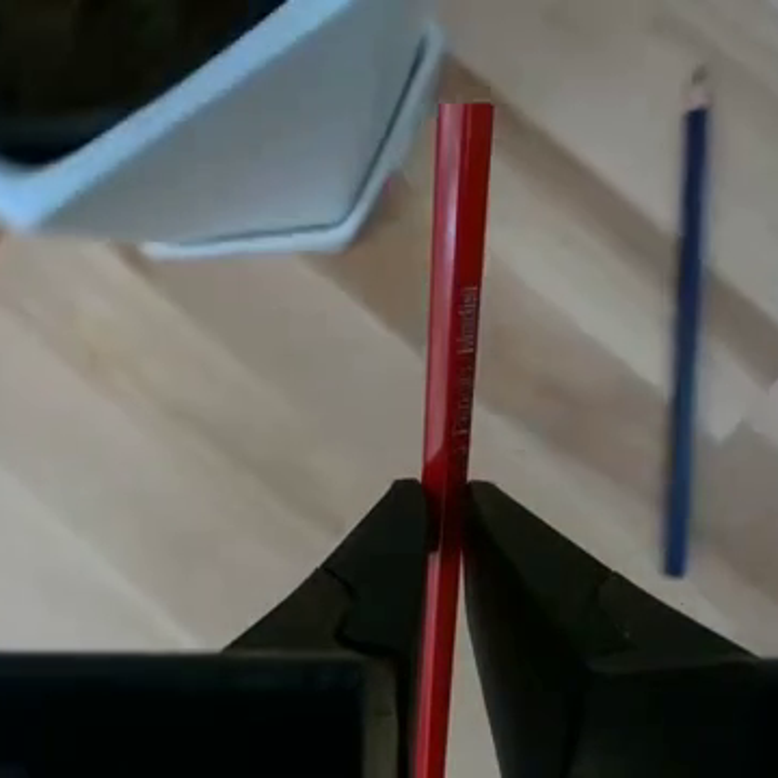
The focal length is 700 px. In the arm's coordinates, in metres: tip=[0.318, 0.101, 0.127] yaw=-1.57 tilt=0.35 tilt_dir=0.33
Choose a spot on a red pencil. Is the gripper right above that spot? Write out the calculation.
Red pencil: at (452, 305)
Going straight down, the gripper lands at: (470, 442)
Gap right in the image ≈ 0.001 m
Gap up in the image ≈ 0.031 m
Image right, in the arm's axes = (cos(yaw), sin(yaw)) = (cos(-1.57), sin(-1.57)) = (0.001, -1.000)
Image up, in the arm's axes = (-sin(yaw), cos(yaw)) = (1.000, 0.001)
Move = gap right × image right + gap up × image up = 0.001 × (0.001, -1.000) + 0.031 × (1.000, 0.001) = (0.031, -0.001) m
New position = tip + move = (0.318, 0.101) + (0.031, -0.001) = (0.349, 0.100) m
Distance to move = √(0.031² + (-0.001)²) = 0.031 m
Lined up (within 0.02 m)? 0.031 ≥ 0.02, so no
